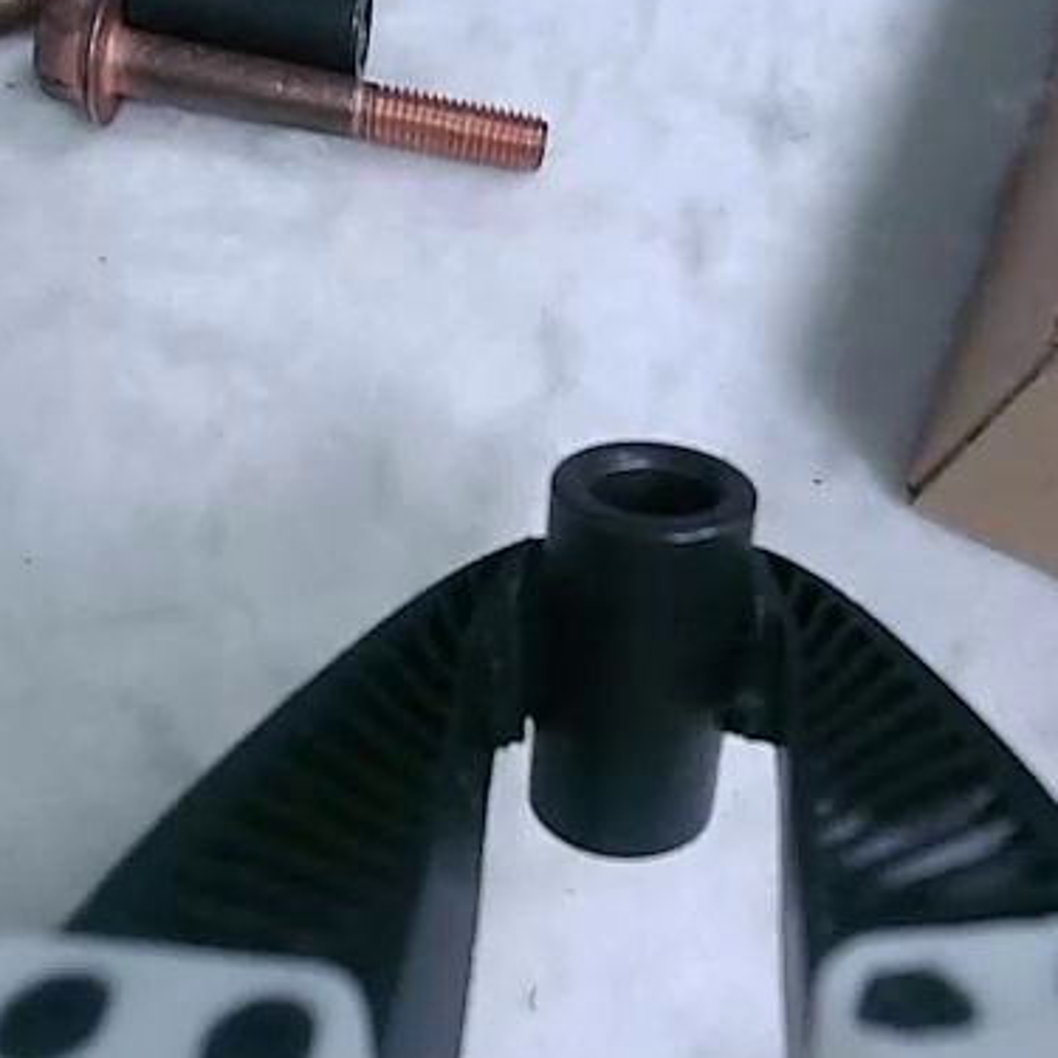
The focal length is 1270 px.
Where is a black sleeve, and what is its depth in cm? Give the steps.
Position in the image: (650, 684)
Endpoints: (651, 444), (651, 856)
Size in the image = 856 − 444 = 412 px
Real size ≈ 4.1 cm
Distance = focal length × real size / size in the image = 1270 × 4.1 / 412 = 12.6 cm
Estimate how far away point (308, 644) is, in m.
0.165
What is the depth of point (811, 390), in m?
0.197
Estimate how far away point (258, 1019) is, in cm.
7.1
